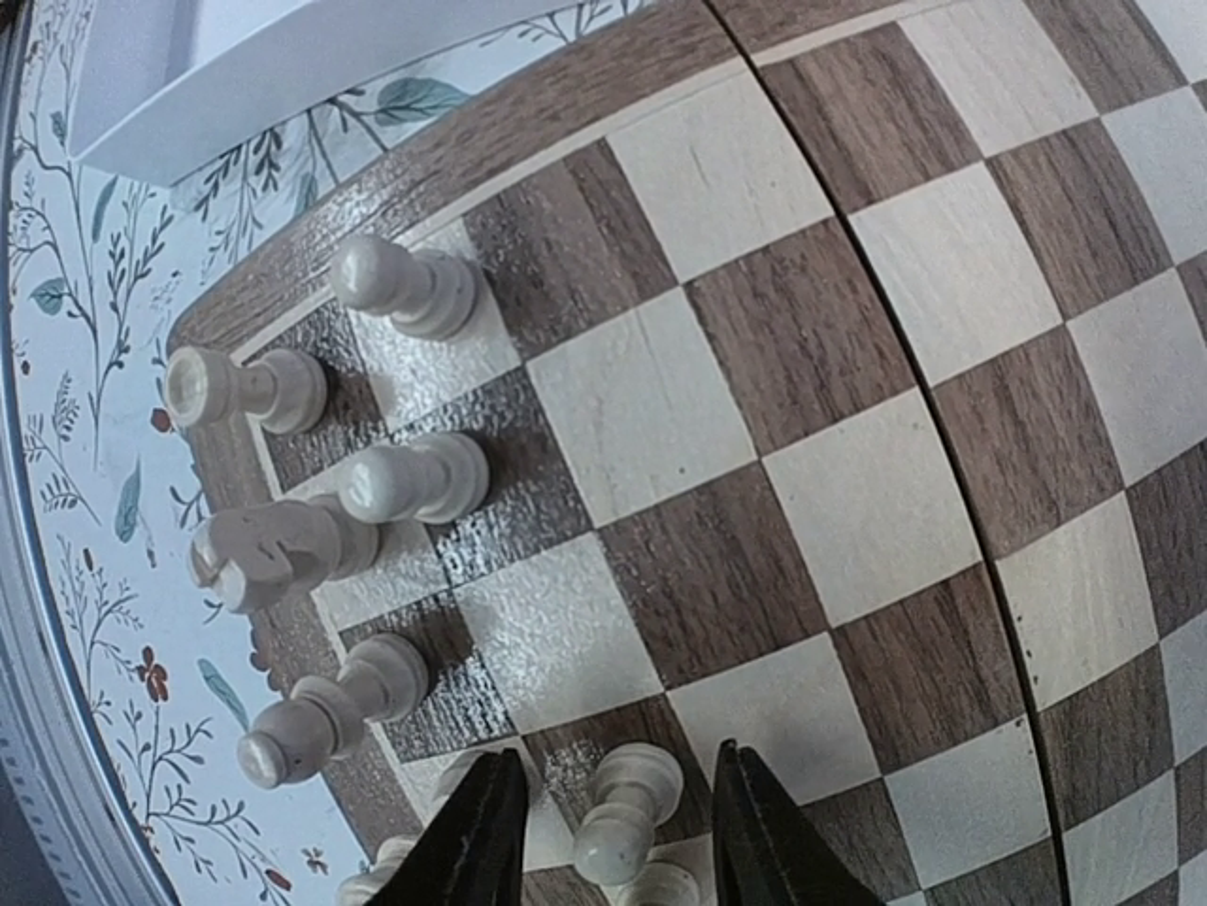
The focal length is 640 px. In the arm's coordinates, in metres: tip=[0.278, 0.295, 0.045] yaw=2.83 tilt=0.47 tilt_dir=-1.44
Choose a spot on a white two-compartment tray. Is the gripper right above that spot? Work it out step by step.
White two-compartment tray: pixel (185, 76)
Going straight down, the gripper lands at: (614, 778)
Error right in the image ≈ -0.101 m
Error up in the image ≈ 0.144 m
Image right, in the arm's axes = (cos(yaw), sin(yaw)) = (cos(2.83), sin(2.83)) = (-0.952, 0.307)
Image up, in the arm's axes = (-sin(yaw), cos(yaw)) = (-0.307, -0.952)
Move = error right × image right + error up × image up = -0.101 × (-0.952, 0.307) + 0.144 × (-0.307, -0.952) = (0.052, -0.168) m
Goal = tip + move = (0.278, 0.295) + (0.052, -0.168) = (0.330, 0.127) m
Distance to move = √(0.052² + (-0.168)²) = 0.176 m
Lined up (within 0.02 m)? 0.176 ≥ 0.02, so no
